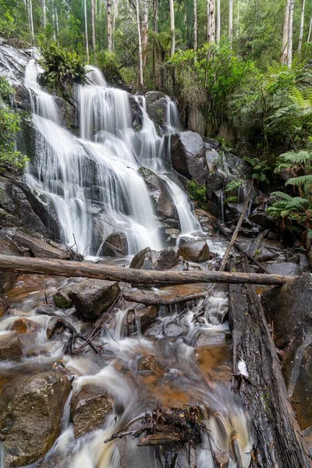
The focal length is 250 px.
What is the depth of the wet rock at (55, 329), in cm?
351.0
